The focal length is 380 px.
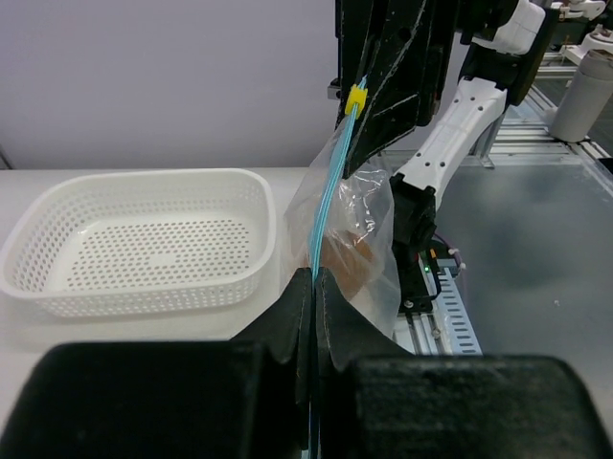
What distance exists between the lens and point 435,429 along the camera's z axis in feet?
0.097

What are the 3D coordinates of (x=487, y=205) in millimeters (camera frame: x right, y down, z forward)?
(329, -47, 698)

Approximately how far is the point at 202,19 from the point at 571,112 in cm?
79.9

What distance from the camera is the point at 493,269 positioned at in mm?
588

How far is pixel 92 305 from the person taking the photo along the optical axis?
0.469m

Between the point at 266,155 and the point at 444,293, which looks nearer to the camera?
the point at 444,293

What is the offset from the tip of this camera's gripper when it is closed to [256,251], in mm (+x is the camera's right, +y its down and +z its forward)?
(-89, 14, 452)

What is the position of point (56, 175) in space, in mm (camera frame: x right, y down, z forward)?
(-506, -109, 736)

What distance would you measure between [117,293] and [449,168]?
1.453 feet

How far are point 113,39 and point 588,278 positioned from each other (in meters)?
0.865

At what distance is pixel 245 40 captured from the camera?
25.20 inches

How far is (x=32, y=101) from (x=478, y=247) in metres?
0.845

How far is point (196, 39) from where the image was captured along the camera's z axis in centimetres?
63.3

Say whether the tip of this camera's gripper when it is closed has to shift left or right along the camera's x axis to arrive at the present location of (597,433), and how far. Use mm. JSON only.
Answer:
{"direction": "right", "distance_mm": 22}

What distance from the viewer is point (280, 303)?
104 millimetres

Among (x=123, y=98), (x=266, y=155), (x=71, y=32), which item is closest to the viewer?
(x=71, y=32)

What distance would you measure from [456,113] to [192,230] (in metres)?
0.446

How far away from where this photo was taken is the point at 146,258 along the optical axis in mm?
584

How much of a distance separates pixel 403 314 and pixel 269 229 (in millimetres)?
223

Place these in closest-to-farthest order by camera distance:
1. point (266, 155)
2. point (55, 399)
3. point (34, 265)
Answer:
point (55, 399), point (34, 265), point (266, 155)

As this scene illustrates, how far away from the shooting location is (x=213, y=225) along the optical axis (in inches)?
25.22

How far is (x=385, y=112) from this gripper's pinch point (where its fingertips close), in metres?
0.123

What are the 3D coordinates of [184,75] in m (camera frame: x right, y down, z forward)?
(-0.230, -0.281, 0.673)

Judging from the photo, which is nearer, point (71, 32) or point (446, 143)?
point (446, 143)

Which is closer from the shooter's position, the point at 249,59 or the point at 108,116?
the point at 249,59

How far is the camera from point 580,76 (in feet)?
2.604

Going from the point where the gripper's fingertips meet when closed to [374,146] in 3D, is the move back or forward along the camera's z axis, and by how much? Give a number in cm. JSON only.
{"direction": "forward", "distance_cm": 7.8}
